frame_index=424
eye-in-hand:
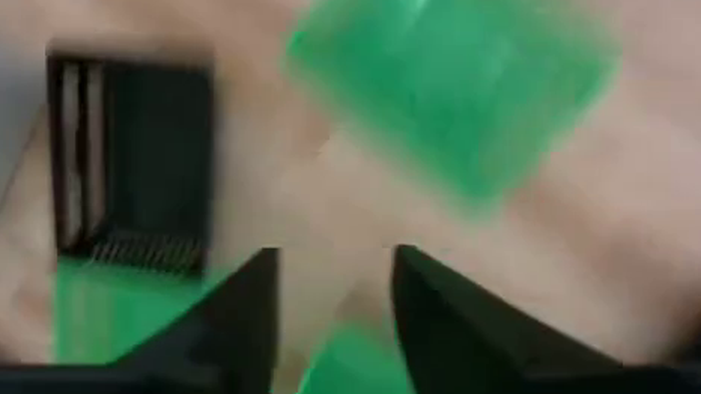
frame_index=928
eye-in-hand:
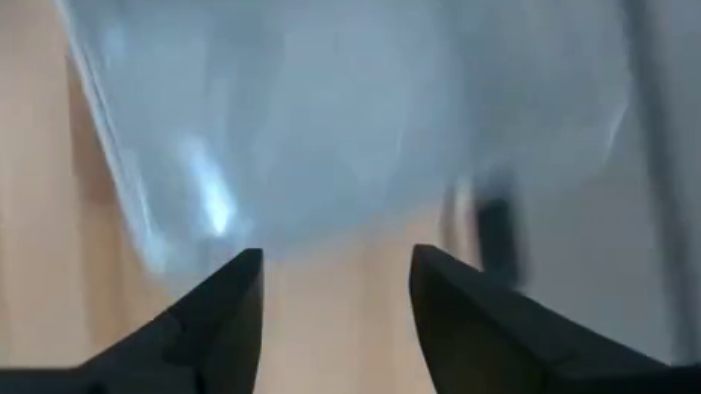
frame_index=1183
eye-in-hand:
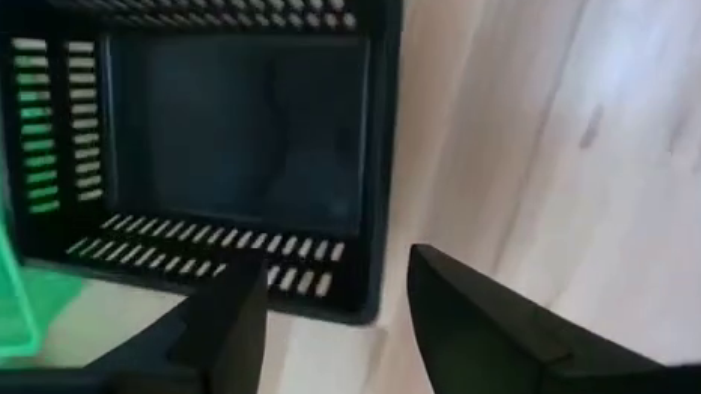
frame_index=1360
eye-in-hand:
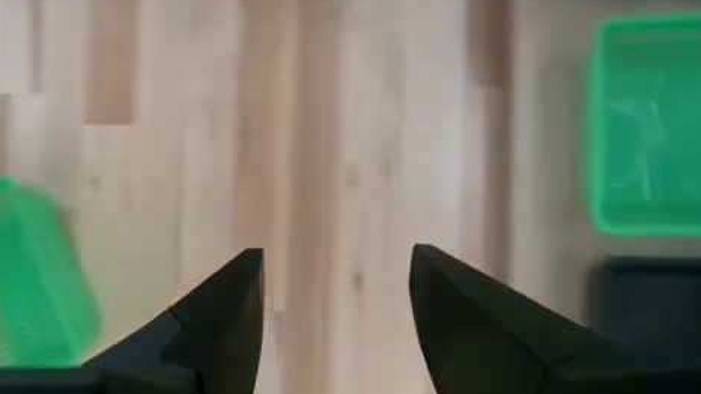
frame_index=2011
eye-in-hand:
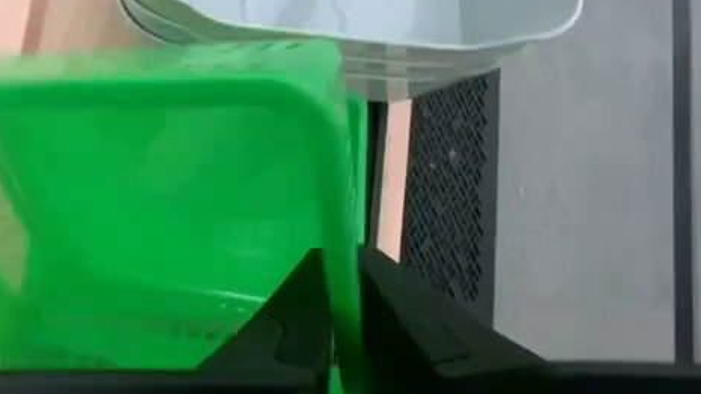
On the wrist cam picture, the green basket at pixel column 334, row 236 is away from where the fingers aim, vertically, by 2 cm up.
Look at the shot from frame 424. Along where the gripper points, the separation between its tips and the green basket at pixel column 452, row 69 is 23 cm.
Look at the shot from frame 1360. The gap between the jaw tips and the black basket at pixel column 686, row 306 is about 30 cm.
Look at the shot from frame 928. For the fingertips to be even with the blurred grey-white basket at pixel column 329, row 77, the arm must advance 24 cm.
